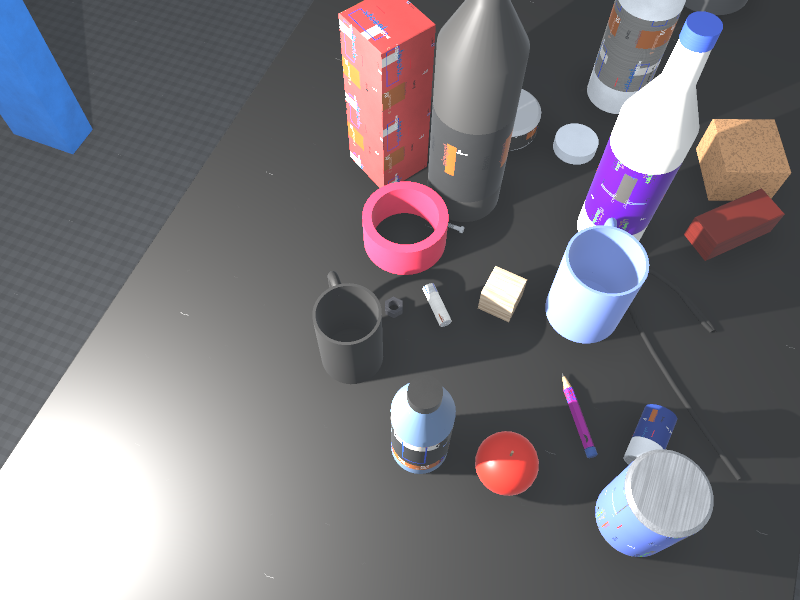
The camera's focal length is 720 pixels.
The depth of the pencil at (579, 419) is 0.736 m.
The camera sees the bottle at (652, 135) at a depth of 0.672 m.
The direct distance between the mug at (602, 271) and the bottle at (652, 135) works out to 0.175 m.
The battery at (437, 305) sits 0.793 m from the camera.
In camera coordinates, the point at (86, 481) has a depth of 0.713 m.
